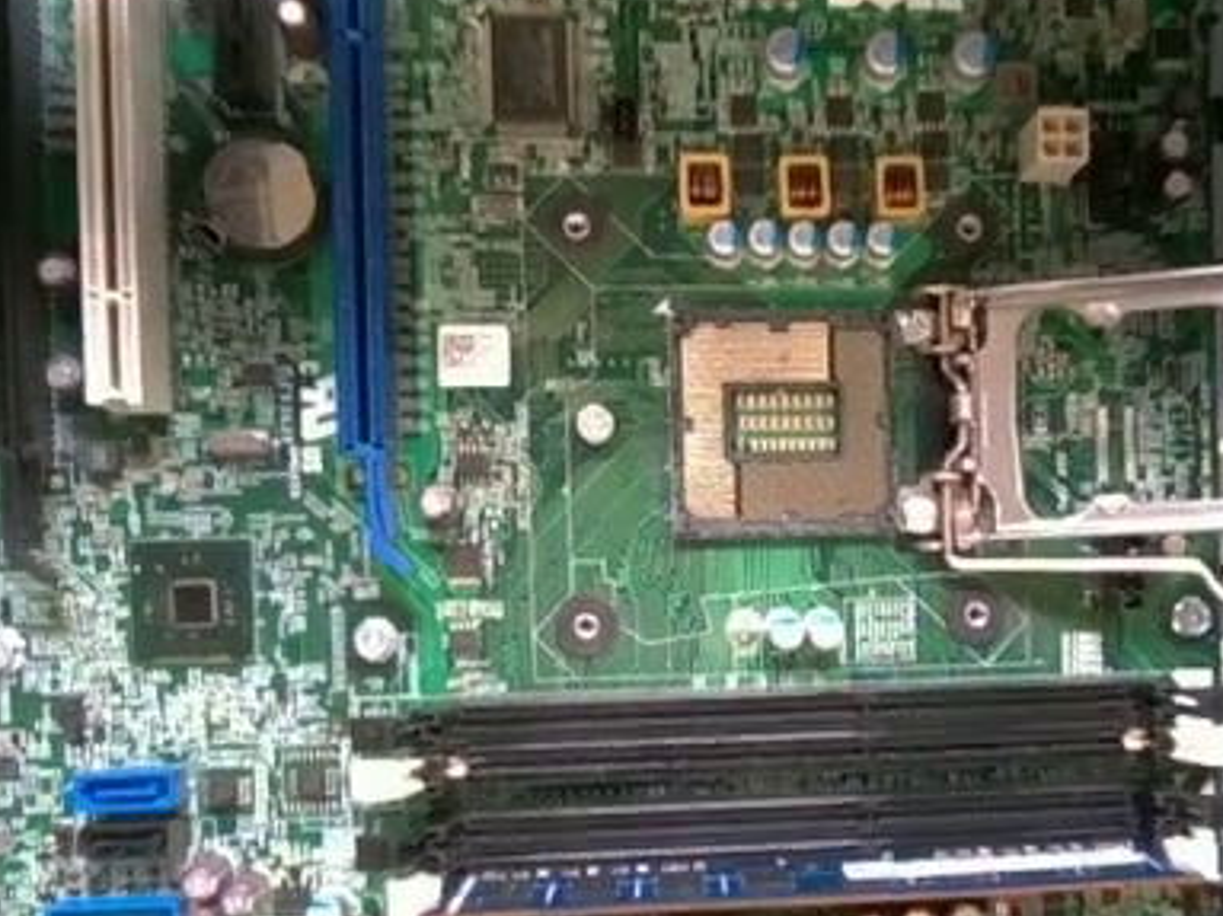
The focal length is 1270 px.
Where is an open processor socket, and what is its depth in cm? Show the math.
Pixel: (787, 422)
Opposite edges: (782, 317), (782, 534)
Span in pixels = 534 - 317 = 217 px
True span: about 4.1 cm
Distance from the camera = focal length * true span / span in pixels = 1270 * 4.1 / 217 = 24.0 cm
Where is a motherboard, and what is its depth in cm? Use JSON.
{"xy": [573, 435], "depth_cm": 23.7}
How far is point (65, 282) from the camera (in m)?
0.22
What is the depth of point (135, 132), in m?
0.22
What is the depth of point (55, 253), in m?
0.22
